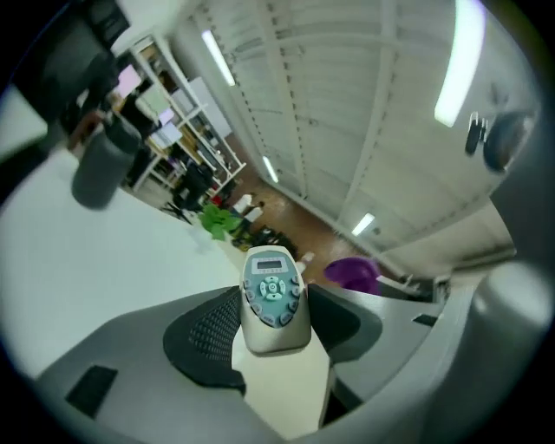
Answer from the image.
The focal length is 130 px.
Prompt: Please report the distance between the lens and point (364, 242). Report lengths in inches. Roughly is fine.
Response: The range from the camera to point (364, 242) is 144 inches.

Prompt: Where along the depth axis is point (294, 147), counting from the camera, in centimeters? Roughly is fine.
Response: From the viewpoint of this photo, point (294, 147) is 280 centimeters away.

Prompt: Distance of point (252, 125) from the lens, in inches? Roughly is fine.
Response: From the lens, point (252, 125) is about 130 inches away.

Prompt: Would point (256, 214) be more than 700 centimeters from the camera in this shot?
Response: No

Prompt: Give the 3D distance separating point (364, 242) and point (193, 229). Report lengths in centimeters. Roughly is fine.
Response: Straight-line distance, point (364, 242) to point (193, 229): 449 centimeters.

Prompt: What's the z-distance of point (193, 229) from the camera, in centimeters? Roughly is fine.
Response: From where the picture was taken, point (193, 229) is about 64 centimeters away.

